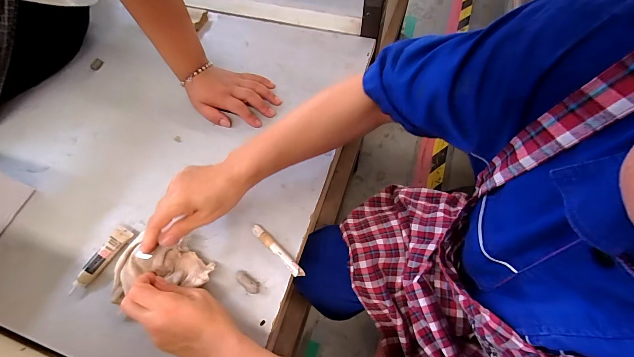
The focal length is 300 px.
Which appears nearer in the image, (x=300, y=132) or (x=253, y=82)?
(x=300, y=132)

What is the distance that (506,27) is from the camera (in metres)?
0.234

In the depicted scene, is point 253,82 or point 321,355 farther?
point 321,355

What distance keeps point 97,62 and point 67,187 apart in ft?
0.909

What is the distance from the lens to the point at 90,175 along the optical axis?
0.463 m

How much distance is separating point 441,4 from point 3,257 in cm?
160.0

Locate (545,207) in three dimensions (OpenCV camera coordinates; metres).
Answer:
(0.183, 0.024, 0.238)

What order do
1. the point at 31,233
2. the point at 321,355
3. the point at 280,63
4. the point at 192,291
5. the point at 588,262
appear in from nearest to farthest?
the point at 588,262 < the point at 192,291 < the point at 31,233 < the point at 280,63 < the point at 321,355

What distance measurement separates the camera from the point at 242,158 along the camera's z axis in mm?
359

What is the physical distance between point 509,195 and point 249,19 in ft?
1.966

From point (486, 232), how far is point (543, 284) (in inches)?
2.40

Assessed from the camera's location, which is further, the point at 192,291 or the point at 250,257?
the point at 250,257

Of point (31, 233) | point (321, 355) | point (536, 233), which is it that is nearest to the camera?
point (536, 233)

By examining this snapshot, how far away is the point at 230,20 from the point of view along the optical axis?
640 millimetres

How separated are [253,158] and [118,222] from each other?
0.760 ft

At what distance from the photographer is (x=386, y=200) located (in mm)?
556

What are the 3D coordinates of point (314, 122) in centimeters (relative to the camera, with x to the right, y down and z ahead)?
(-0.3, -6.9, 36.3)

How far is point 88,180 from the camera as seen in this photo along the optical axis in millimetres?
458

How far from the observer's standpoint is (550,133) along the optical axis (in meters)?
0.225

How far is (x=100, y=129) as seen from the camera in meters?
0.510

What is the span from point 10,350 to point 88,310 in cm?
7.6

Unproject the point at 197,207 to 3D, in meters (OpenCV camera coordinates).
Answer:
(-0.137, 0.033, 0.340)

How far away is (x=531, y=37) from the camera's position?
21.5cm
